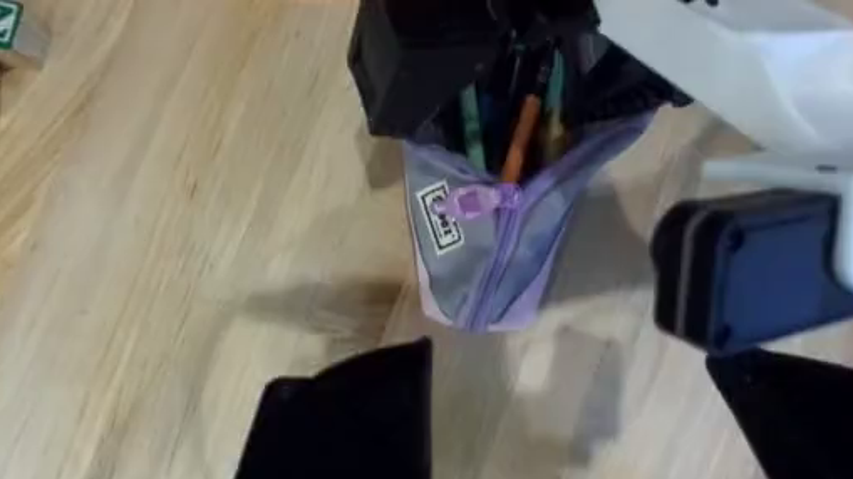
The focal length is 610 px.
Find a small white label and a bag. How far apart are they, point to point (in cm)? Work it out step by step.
Small white label: pixel (448, 236), depth ≈ 34.6 cm
Bag: pixel (490, 225), depth ≈ 33.2 cm
Gap across the image ≈ 2.3 cm
Depth gap = 34.6 - 33.2 = 1.4 cm
Total distance = √(gap across the image² + depth gap²) = √(2.3² + 1.4²) = 2.7 cm
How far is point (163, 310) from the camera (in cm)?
38.4
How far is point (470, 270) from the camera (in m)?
0.344
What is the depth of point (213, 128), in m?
0.392
